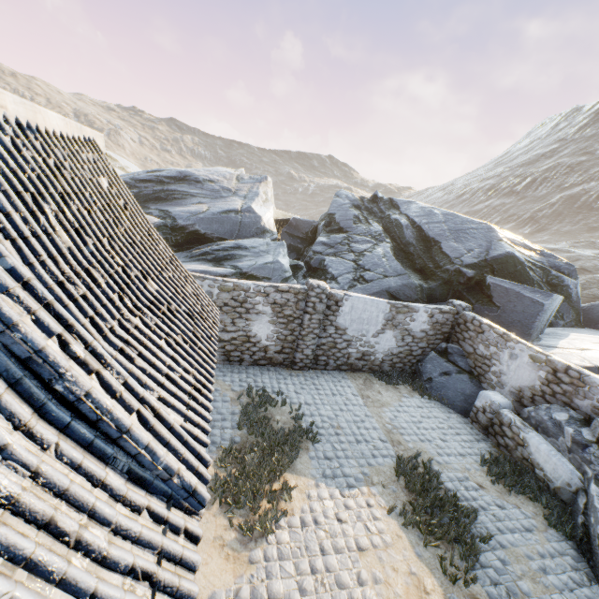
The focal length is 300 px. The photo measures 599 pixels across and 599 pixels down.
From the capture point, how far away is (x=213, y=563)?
15.5 feet

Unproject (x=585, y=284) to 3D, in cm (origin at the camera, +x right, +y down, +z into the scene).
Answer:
(2508, -135, 2627)

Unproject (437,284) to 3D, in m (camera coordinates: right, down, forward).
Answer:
(6.52, -0.68, 14.14)

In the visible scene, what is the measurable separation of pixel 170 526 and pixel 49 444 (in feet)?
3.52

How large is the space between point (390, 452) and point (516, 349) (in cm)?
539

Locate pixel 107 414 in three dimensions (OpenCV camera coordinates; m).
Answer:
(-1.33, 0.80, 2.08)

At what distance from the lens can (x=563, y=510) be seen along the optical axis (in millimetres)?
7020

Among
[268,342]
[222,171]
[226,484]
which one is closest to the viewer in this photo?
[226,484]

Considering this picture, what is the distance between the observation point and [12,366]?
1.81 m

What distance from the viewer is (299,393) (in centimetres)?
948

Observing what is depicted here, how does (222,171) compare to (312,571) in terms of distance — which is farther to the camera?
(222,171)

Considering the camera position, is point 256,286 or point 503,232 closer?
point 256,286

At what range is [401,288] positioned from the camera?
13.4 m

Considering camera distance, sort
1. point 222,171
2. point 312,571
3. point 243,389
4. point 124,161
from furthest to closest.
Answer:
point 124,161 → point 222,171 → point 243,389 → point 312,571

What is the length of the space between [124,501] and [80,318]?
1.56m

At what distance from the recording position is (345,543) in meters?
5.45

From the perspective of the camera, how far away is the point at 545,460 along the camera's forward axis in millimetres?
7746

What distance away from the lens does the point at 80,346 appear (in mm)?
2217

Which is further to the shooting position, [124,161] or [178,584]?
[124,161]

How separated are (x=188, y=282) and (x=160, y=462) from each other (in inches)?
162

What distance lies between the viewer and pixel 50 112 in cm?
390

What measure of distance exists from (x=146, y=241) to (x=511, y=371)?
10939 mm

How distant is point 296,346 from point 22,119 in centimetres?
861
